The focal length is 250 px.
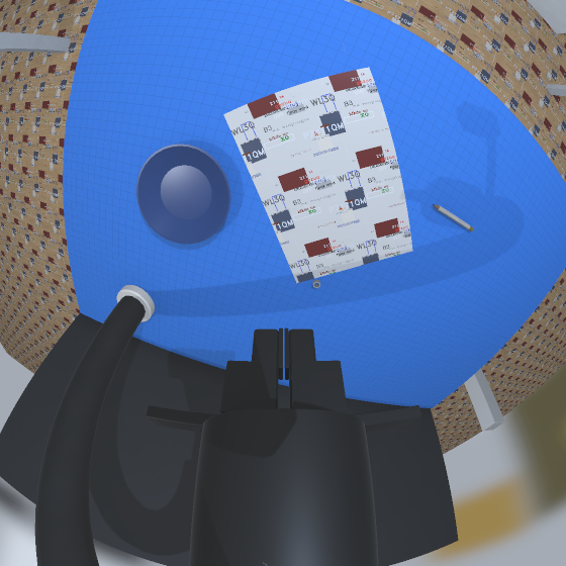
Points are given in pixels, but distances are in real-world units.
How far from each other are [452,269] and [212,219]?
0.43 m

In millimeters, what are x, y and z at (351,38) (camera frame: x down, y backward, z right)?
(-321, -215, 90)

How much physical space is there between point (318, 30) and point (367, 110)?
13.4 cm

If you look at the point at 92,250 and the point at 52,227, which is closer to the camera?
the point at 92,250

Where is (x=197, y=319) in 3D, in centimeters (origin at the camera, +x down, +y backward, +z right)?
(7.8, -51.0, -17.9)

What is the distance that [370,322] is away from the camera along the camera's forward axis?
48.6 cm

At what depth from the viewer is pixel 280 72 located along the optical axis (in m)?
0.25

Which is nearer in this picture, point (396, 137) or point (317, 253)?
point (396, 137)

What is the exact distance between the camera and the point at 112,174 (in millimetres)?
337

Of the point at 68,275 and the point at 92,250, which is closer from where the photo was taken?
the point at 92,250

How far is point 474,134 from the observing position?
26.5 centimetres

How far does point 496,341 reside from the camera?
51.1 centimetres

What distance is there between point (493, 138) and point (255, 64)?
37.9cm

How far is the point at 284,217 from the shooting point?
37.5 centimetres

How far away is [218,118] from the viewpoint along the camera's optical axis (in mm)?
293

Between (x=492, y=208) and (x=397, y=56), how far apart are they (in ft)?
0.97

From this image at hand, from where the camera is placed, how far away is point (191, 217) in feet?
1.24
